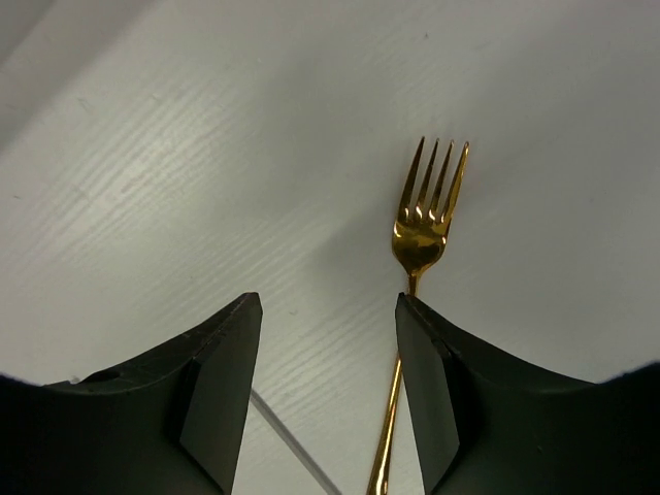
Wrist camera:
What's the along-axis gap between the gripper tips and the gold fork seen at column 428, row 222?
4.1 centimetres or so.
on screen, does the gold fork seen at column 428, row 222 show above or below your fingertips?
The gold fork seen at column 428, row 222 appears above the fingertips in the frame.
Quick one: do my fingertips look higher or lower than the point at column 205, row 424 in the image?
The fingertips are higher in the image.
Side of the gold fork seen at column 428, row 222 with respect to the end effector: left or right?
Right, no doubt.
